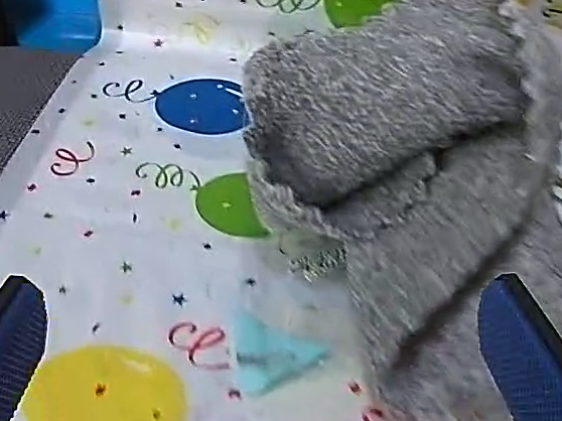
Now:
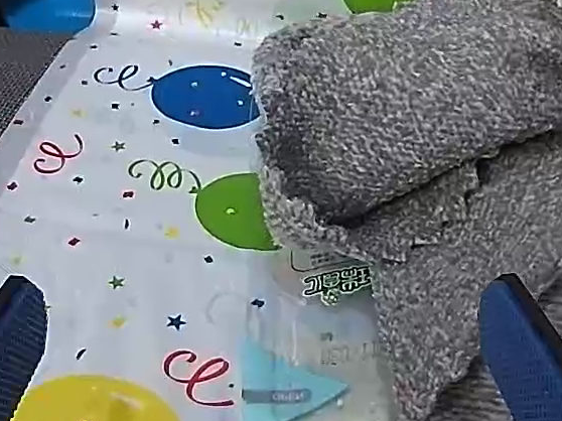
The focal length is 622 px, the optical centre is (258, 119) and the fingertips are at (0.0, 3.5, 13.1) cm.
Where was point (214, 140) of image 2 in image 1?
[211, 144]
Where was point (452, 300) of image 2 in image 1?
[412, 267]
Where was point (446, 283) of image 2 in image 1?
[407, 253]
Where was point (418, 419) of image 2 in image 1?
[384, 367]
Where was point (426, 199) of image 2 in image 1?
[393, 186]
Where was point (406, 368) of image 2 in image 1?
[374, 325]
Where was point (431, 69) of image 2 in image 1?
[391, 73]
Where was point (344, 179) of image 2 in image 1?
[319, 169]
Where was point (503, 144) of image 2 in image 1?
[454, 134]
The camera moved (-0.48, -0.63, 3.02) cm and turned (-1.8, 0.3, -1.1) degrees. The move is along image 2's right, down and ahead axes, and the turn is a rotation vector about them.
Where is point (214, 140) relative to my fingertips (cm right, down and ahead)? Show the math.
Same point in image 1: (211, 144)
Lens distortion: small
With the camera's turn undone = (211, 144) rotated by (1.8, -0.3, 1.1) degrees = (207, 124)
Shift in y = 124 − 140 = -16 px
Pixels from centre = 124 − 119 = 5 px
Depth = (focal length × move down − pixels from centre × move ahead) ÷ shift = (622 × (-0.63) − 5 × 3.02) ÷ (-16) = (-391.86 − 15.1) ÷ (-16) = -406.96 ÷ (-16) = 25.4 cm
Right of the camera = (x − centre x) × depth ÷ focal length = (214 − 258) × 25.4 ÷ 622 = -1.8 cm
Down from the camera = (y − centre y) × depth ÷ focal length = (140 − 119) × 25.4 ÷ 622 = 0.9 cm
Offset = (right, down, depth) − fingertips = (-1.8, 0.9, 25.4) − (0.0, 3.5, 13.1) = (-1.8, -2.6, 12.3) cm
Between the fingers? no
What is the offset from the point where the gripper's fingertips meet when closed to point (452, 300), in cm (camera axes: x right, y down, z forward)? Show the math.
Same point in image 1: (412, 267)
Lens distortion: too large to triangulate
Estimated depth ≈ 14.2 cm
Right of the camera ≈ 4.7 cm
Down from the camera ≈ 4.4 cm
Offset = (right, down, depth) − fingertips = (4.7, 4.4, 14.2) − (0.0, 3.5, 13.1) = (4.7, 0.9, 1.1) cm
Between the fingers? maybe
